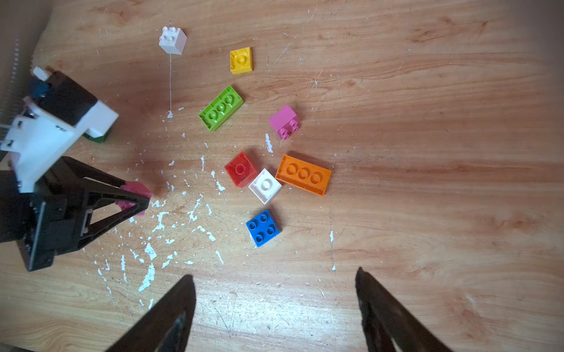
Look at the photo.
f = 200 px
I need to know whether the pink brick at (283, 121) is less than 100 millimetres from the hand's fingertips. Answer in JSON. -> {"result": false}
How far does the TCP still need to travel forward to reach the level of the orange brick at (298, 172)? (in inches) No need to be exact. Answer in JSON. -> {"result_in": 6}
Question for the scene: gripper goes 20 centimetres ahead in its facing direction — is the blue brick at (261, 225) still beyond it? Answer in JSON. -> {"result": false}
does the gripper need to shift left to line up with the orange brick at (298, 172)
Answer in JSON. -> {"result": false}
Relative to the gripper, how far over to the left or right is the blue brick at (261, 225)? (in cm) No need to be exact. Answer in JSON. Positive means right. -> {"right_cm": -2}
